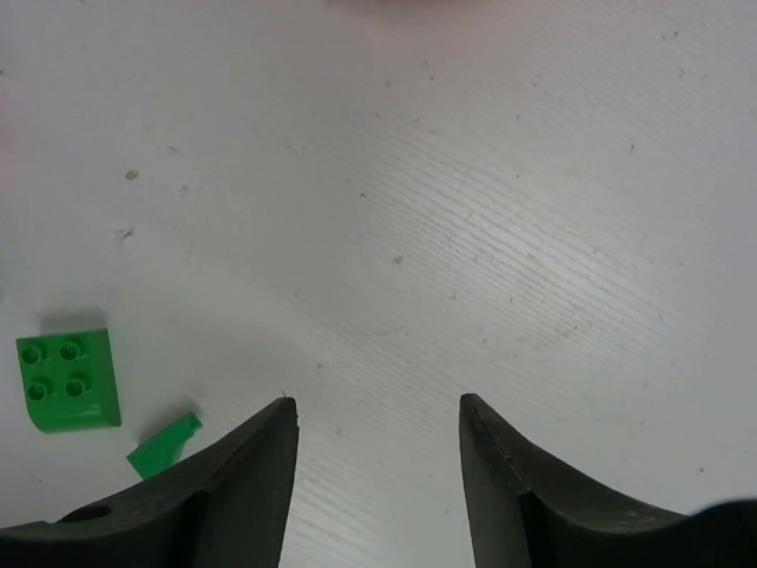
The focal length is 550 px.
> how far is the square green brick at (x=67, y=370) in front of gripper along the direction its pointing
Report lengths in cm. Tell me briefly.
Roughly 6.2 cm.
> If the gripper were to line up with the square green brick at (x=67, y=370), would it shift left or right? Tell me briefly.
Looks like left.
